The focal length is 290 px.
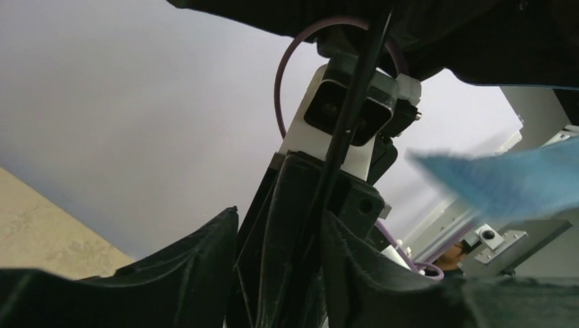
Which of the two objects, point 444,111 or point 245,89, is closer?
point 245,89

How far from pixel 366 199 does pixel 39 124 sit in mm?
713

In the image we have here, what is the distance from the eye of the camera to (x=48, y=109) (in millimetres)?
585

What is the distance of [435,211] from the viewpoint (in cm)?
81.6

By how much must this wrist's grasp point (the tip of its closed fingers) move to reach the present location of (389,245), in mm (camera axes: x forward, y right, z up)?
(169, 112, -61)

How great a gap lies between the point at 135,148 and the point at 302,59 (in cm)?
40.3

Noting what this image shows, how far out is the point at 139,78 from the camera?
586mm

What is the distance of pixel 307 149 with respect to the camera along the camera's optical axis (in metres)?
0.170

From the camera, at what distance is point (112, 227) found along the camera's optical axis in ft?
2.176

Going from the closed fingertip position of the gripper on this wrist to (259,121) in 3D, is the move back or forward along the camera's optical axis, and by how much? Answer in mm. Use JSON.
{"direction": "forward", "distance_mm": 485}

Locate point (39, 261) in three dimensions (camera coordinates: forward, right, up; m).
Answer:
(0.502, -0.441, -0.164)

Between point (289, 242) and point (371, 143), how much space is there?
0.261 ft

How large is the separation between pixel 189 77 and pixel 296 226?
535 mm

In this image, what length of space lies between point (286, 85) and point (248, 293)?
21.00 inches

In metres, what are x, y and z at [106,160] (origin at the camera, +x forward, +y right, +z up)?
(0.624, -0.402, 0.012)

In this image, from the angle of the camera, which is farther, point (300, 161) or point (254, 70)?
point (254, 70)

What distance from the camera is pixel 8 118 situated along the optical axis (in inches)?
22.92

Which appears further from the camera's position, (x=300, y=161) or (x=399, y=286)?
(x=300, y=161)

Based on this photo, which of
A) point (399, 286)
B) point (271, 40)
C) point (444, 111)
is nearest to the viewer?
point (399, 286)

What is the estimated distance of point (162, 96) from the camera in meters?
0.599

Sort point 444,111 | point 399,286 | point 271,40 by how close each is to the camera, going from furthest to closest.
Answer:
point 444,111 > point 271,40 > point 399,286

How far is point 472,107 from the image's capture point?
2.352 feet

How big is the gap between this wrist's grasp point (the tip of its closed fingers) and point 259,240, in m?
0.022

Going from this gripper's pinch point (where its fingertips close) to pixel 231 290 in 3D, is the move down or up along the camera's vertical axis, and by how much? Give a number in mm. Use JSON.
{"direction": "down", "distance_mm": 42}

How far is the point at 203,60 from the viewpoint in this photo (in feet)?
1.927

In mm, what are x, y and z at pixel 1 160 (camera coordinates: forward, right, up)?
(597, -602, 12)

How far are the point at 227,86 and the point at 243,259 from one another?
509 millimetres
